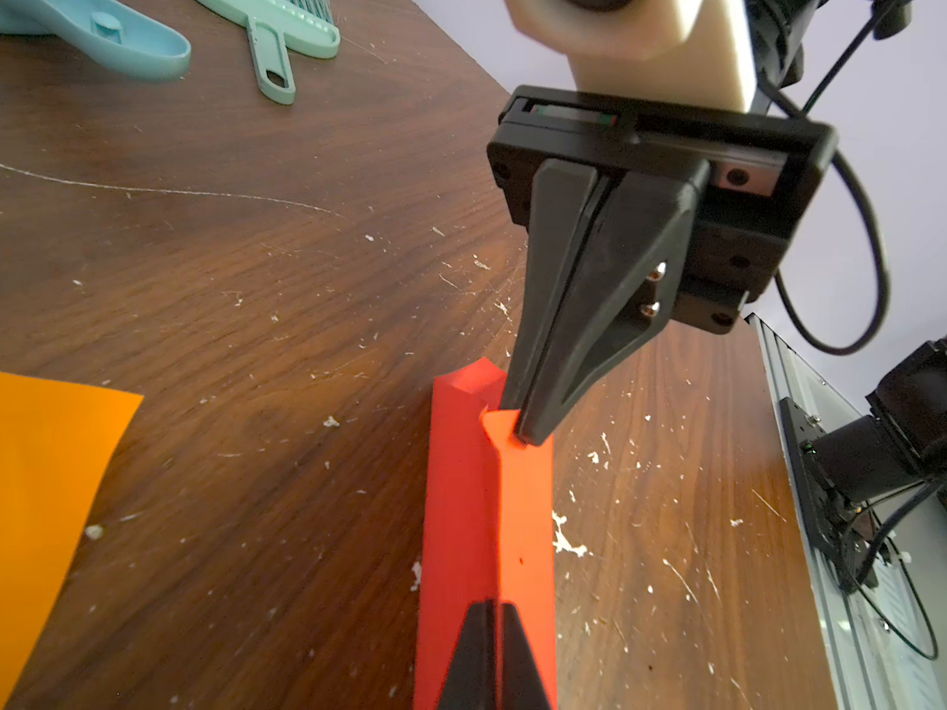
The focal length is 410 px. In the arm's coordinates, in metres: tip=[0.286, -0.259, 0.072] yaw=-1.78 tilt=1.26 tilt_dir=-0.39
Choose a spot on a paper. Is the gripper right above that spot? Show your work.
Paper: pixel (9, 440)
Where the gripper would land: (403, 657)
Gap right in the picture: about -0.119 m
Gap up in the picture: about 0.036 m
Picture right, in the arm's axes = (cos(yaw), sin(yaw)) = (cos(-1.78), sin(-1.78)) = (-0.208, -0.978)
Picture up, in the arm's axes = (-sin(yaw), cos(yaw)) = (0.978, -0.208)
Move = gap right * picture right + gap up * picture up = -0.119 * (-0.208, -0.978) + 0.036 * (0.978, -0.208) = (0.060, 0.109) m
Target = tip + move = (0.286, -0.259) + (0.060, 0.109) = (0.346, -0.150) m
Distance to move = sqrt(0.060^2 + 0.109^2) = 0.124 m
Lined up (within 0.02 m)? 0.124 >= 0.02, so no
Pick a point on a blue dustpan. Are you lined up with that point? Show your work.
Blue dustpan: pixel (126, 40)
Where the gripper would land: (403, 657)
Gap right in the picture: about -0.163 m
Gap up in the picture: about 0.183 m
Picture right, in the arm's axes = (cos(yaw), sin(yaw)) = (cos(-1.78), sin(-1.78)) = (-0.208, -0.978)
Picture up, in the arm's axes = (-sin(yaw), cos(yaw)) = (0.978, -0.208)
Move = gap right * picture right + gap up * picture up = -0.163 * (-0.208, -0.978) + 0.183 * (0.978, -0.208) = (0.213, 0.121) m
Target = tip + move = (0.286, -0.259) + (0.213, 0.121) = (0.499, -0.138) m
Distance to move = sqrt(0.213^2 + 0.121^2) = 0.245 m
Lined up (within 0.02 m)? 0.245 >= 0.02, so no
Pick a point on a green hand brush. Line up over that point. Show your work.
Green hand brush: pixel (287, 18)
Where the gripper would land: (403, 657)
Gap right in the picture: about -0.155 m
Gap up in the picture: about 0.367 m
Picture right, in the arm's axes = (cos(yaw), sin(yaw)) = (cos(-1.78), sin(-1.78)) = (-0.208, -0.978)
Picture up, in the arm's axes = (-sin(yaw), cos(yaw)) = (0.978, -0.208)
Move = gap right * picture right + gap up * picture up = -0.155 * (-0.208, -0.978) + 0.367 * (0.978, -0.208) = (0.391, 0.075) m
Target = tip + move = (0.286, -0.259) + (0.391, 0.075) = (0.677, -0.184) m
Distance to move = sqrt(0.391^2 + 0.075^2) = 0.398 m
Already lined up (within 0.02 m)? 0.398 >= 0.02, so no
